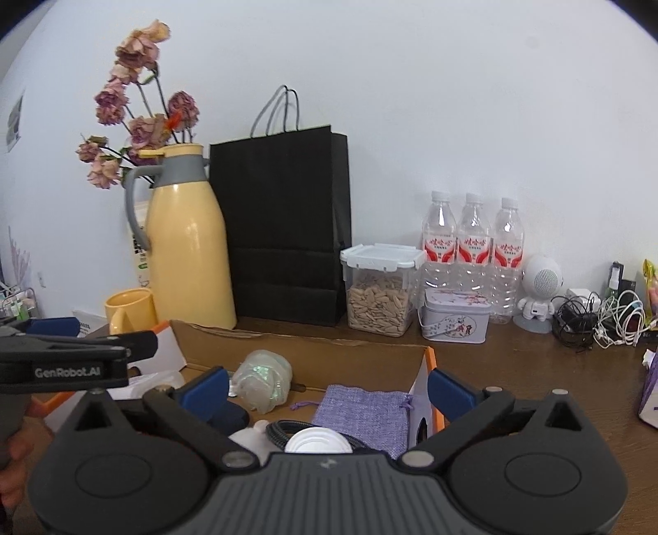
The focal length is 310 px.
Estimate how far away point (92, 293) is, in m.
0.90
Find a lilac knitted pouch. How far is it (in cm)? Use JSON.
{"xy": [375, 418], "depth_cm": 28.1}
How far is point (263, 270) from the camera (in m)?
0.52
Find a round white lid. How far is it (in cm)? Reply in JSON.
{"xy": [313, 439], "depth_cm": 17.0}
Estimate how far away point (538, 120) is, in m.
0.39
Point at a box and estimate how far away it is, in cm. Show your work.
Position in the image: (380, 273)
Edges: (344, 280), (415, 294)
Apparent size = √((415 - 344)² + (294 - 280)²) = 72 px
Actual size ≈ 10.9 cm
Depth = focal length × actual size / apparent size = 310 × 10.9 / 72 = 46.9 cm
